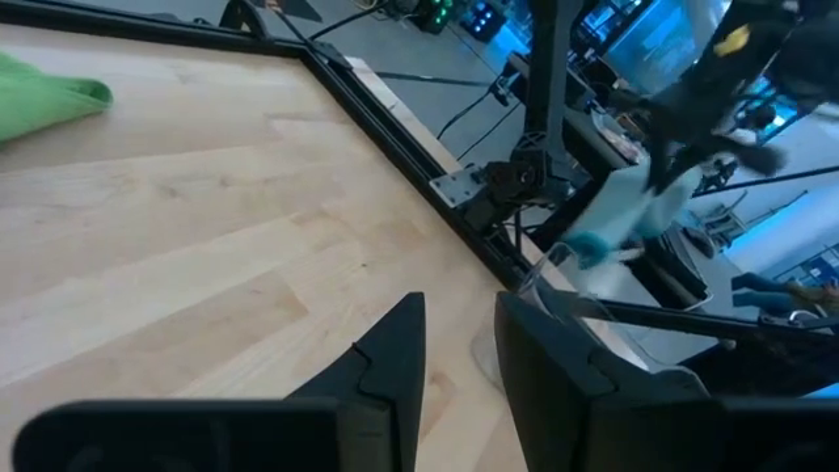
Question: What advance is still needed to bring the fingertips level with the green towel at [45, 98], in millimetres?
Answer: 217

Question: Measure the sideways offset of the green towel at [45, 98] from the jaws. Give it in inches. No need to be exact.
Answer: 11 left

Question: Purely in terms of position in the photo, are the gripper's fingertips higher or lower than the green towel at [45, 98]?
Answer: lower

